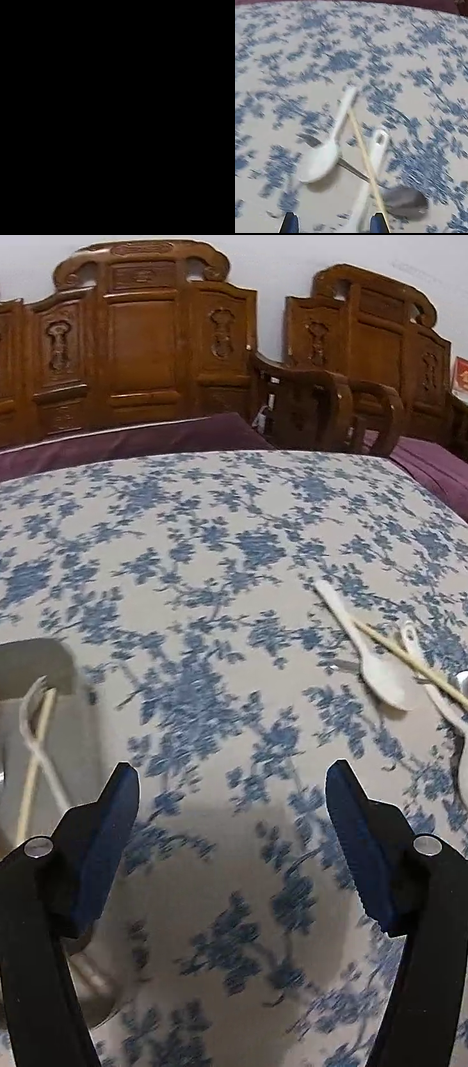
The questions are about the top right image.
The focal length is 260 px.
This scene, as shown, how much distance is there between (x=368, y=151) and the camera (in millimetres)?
251

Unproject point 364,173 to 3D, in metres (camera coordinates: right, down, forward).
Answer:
(0.012, 0.051, 0.232)

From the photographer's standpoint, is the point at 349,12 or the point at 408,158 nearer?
the point at 408,158

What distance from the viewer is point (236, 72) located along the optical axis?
0.368 meters

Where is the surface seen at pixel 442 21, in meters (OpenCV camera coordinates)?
(0.193, -0.205, 0.505)

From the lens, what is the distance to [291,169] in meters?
0.236

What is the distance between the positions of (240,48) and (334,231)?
1.217ft

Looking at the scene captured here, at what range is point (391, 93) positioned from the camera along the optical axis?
1.045 ft

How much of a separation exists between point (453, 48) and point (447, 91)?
5.24 inches

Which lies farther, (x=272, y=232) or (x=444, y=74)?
(x=444, y=74)

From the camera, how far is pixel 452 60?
383 mm

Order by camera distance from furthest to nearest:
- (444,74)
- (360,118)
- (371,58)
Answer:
(371,58) > (444,74) > (360,118)

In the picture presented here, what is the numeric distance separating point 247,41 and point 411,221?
42.0 centimetres

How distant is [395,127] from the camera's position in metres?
0.275

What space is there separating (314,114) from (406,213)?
0.149m

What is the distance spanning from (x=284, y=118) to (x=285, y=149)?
1.87 inches

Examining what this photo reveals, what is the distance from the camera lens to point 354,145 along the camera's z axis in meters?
0.256

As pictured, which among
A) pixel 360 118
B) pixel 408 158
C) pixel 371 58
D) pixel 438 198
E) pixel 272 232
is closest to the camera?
pixel 272 232

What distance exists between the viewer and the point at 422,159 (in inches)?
9.58

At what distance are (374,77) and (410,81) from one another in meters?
0.048

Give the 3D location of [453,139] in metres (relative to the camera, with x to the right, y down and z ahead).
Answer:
(0.108, 0.022, 0.261)

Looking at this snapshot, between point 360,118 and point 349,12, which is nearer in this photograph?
point 360,118

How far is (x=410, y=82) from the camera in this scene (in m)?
0.335
